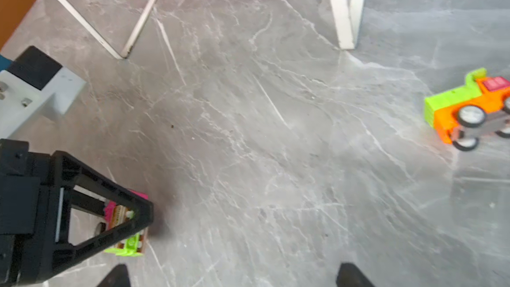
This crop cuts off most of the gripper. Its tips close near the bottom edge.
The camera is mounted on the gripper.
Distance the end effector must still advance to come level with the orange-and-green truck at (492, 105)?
Around 8.7 cm
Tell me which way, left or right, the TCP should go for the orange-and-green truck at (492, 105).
Right
